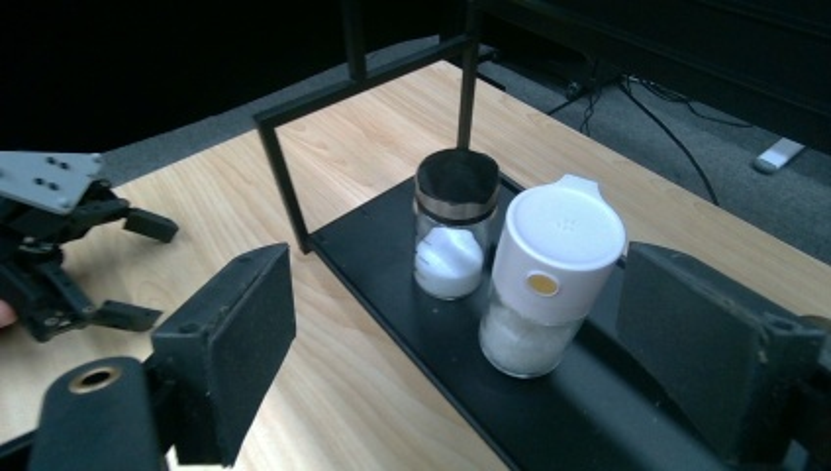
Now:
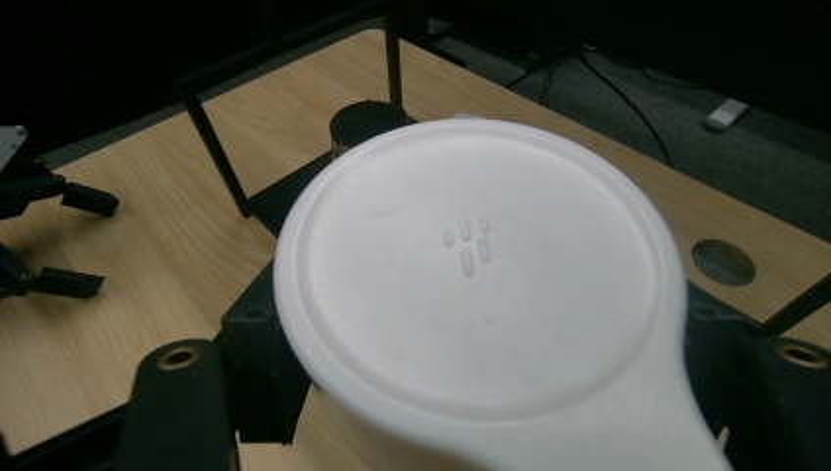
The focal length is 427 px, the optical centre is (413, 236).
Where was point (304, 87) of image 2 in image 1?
[364, 115]
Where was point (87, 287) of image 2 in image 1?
[144, 321]
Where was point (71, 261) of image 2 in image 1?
[127, 289]
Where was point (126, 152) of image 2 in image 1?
[184, 173]
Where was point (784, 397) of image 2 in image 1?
on the gripper
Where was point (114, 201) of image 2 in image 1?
[174, 228]
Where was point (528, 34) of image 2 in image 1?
[571, 62]
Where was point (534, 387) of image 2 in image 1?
out of view
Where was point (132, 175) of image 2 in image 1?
[189, 199]
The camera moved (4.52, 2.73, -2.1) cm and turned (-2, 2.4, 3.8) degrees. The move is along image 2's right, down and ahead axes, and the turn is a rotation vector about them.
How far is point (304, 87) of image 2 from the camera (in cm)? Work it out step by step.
In image 1: (364, 115)
Lens distortion: small
Without the rotation = (364, 115) rotated by (2, -2.4, -3.8) degrees = (337, 102)
Disparity in x = 337 - 304 = 33 px
Pixels from centre = 337 - 413 = -76 px
Depth = (focal length × move right - pixels from centre × move ahead) / disparity = (427 × 4.52 - (-76) × (-2.1)) / 33 = (1930.04 - 159.6) / 33 = 1770.44 / 33 = 53.6 cm
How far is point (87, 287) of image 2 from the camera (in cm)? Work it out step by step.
In image 1: (144, 321)
Lens distortion: small
Without the rotation = (144, 321) rotated by (2, -2.4, -3.8) degrees = (126, 326)
Disparity in x = 126 - 87 = 39 px
Pixels from centre = 126 - 413 = -287 px
Depth = (focal length × move right - pixels from centre × move ahead) / disparity = (427 × 4.52 - (-287) × (-2.1)) / 39 = (1930.04 - 602.7) / 39 = 1327.34 / 39 = 34.0 cm
